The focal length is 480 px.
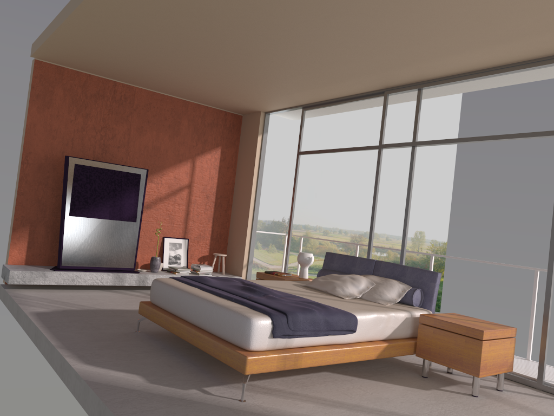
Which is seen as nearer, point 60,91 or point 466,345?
point 466,345

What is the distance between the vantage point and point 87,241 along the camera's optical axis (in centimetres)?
678

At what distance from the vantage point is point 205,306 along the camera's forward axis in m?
3.91

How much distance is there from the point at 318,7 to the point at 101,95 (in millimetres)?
4303

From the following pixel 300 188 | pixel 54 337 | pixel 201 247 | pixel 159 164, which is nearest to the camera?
pixel 54 337

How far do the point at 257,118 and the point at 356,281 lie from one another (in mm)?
4237

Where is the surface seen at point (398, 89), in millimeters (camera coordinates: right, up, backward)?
(1553, 1504, -6106)

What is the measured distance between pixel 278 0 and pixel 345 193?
21330 millimetres

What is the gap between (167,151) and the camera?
7945 millimetres

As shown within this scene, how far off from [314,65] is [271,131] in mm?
19868

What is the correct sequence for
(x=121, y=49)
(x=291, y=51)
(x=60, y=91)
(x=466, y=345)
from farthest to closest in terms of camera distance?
(x=60, y=91), (x=121, y=49), (x=291, y=51), (x=466, y=345)

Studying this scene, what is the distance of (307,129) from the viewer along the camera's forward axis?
25.3 meters

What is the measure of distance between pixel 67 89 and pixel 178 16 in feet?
10.1

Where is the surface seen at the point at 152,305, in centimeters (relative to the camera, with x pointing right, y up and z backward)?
(-122, -96, -472)

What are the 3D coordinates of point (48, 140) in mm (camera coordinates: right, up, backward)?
(-3260, 961, -6843)

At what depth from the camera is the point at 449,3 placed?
3856mm

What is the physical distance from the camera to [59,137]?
6932 millimetres

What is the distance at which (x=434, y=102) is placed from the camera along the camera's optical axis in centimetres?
2515

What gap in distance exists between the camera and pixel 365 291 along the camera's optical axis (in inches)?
197

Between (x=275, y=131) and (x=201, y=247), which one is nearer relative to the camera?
(x=201, y=247)

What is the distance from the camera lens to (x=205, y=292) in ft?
14.1

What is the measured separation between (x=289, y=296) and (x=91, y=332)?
1952mm

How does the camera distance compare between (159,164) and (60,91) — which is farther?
(159,164)
